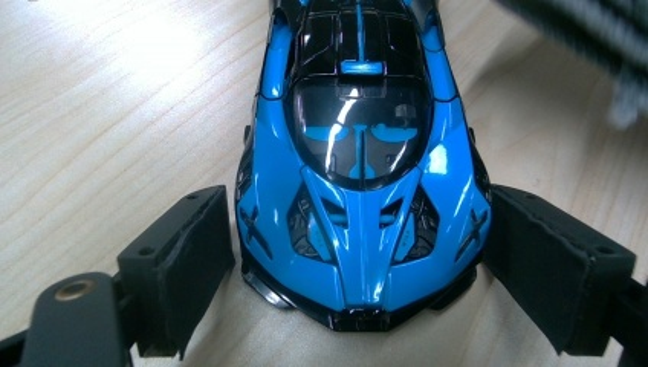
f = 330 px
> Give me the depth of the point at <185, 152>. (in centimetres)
About 12.2 cm
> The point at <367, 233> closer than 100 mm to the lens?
Yes
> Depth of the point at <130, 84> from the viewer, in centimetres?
About 13.8 cm
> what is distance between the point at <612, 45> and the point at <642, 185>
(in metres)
About 0.057 m
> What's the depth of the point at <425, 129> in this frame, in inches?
About 3.3 in
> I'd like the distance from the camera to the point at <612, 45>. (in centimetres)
About 9.4 cm
